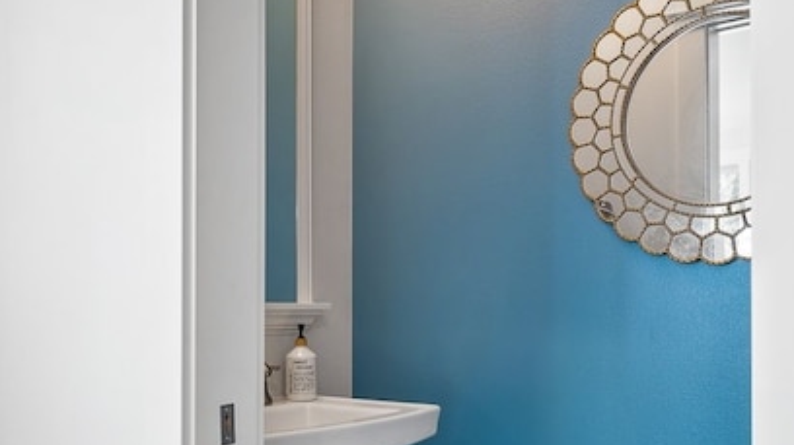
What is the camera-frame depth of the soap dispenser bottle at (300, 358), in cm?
234.6
